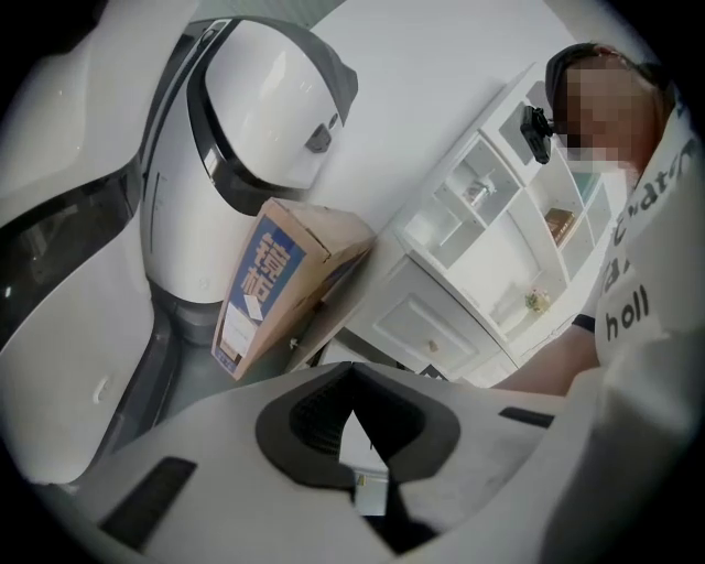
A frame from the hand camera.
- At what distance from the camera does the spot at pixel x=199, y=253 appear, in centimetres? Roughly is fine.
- about 35 cm
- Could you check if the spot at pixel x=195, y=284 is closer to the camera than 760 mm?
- yes
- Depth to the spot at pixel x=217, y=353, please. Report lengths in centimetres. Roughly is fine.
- about 51 cm
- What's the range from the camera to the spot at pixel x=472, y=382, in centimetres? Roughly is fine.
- about 42 cm
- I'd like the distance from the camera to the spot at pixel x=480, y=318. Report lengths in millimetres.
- about 323 mm
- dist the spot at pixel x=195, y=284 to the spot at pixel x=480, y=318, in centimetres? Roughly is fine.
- about 77 cm
